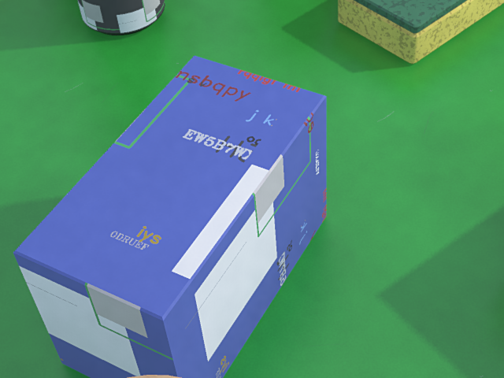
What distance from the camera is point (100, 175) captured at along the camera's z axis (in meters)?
0.328

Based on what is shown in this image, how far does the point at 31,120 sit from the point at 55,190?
5.9 cm

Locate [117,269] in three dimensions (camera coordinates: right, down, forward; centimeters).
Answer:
(-4.7, 2.9, 29.6)

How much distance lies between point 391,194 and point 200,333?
0.145 m

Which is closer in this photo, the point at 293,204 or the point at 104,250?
the point at 104,250

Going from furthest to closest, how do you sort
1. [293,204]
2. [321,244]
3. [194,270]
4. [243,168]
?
[321,244] > [293,204] > [243,168] > [194,270]

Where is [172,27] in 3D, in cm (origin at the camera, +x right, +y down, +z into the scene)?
(-4.9, -10.1, 52.3)

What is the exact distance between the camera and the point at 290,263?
1.256ft

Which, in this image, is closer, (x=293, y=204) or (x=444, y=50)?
(x=293, y=204)

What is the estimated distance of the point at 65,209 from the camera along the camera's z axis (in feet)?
1.039

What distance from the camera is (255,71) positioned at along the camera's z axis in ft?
1.601

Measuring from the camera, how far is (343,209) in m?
0.412

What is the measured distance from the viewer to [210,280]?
0.306 metres

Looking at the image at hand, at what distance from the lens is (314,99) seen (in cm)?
35.0

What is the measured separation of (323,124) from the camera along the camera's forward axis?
36.0 centimetres

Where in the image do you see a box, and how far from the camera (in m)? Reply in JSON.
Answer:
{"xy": [183, 227], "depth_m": 0.307}

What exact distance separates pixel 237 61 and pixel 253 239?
190mm

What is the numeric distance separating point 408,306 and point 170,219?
123 mm
